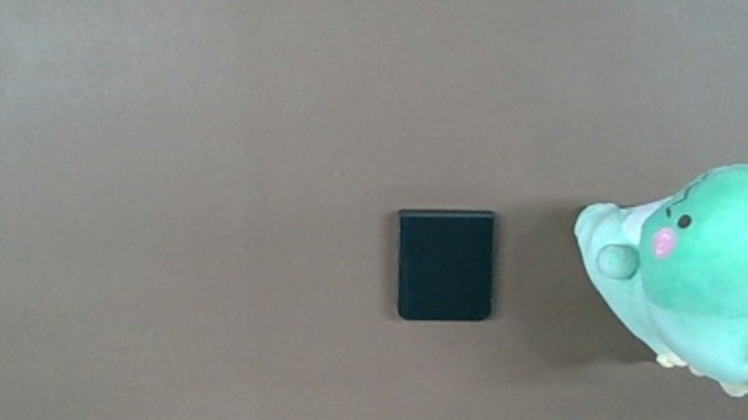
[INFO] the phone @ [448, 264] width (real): 74 millimeters.
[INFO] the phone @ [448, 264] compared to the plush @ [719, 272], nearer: The plush.
